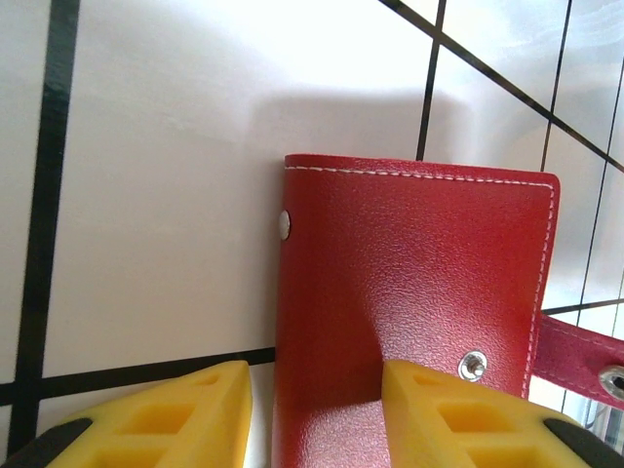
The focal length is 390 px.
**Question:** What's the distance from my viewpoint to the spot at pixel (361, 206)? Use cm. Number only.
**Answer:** 8.4

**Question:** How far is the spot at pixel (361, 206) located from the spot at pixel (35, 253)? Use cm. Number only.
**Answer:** 6.1

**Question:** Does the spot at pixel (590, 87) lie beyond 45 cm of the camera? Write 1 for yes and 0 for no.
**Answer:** 0

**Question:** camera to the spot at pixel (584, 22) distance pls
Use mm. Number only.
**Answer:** 198

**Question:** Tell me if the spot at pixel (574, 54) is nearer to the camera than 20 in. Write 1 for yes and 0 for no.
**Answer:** 1

